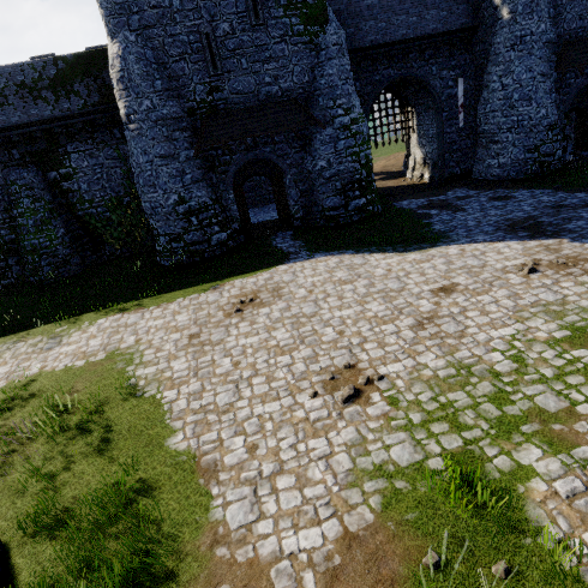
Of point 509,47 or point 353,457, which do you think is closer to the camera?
point 353,457

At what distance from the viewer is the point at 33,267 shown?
1918 centimetres

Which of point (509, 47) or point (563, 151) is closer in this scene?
point (509, 47)

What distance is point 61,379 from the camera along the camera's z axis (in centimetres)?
1053

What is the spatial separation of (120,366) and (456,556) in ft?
28.9

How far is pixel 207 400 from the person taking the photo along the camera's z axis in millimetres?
8692

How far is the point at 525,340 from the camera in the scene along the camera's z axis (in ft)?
28.0

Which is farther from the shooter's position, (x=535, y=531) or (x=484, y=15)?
(x=484, y=15)

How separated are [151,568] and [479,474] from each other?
474 centimetres

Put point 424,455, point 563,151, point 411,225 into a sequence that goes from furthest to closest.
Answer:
point 563,151
point 411,225
point 424,455

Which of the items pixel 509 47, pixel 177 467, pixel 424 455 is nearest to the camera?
pixel 424 455

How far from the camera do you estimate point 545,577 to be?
4.85 m

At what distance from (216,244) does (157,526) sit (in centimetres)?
1406

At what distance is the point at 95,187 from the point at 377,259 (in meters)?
15.7

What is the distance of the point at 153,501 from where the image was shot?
6.66 m

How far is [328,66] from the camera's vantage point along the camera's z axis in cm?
1753

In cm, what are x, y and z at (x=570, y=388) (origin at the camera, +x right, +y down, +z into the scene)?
(496, 165, 716)

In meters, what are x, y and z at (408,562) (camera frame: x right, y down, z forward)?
(1.44, 3.36, 5.18)

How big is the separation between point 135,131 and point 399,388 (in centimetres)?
1550

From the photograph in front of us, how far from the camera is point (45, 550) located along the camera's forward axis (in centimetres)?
621

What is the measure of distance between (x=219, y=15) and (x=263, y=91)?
360 centimetres

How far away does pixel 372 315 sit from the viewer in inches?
417

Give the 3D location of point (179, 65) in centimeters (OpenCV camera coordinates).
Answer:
(-511, -1021, 1621)
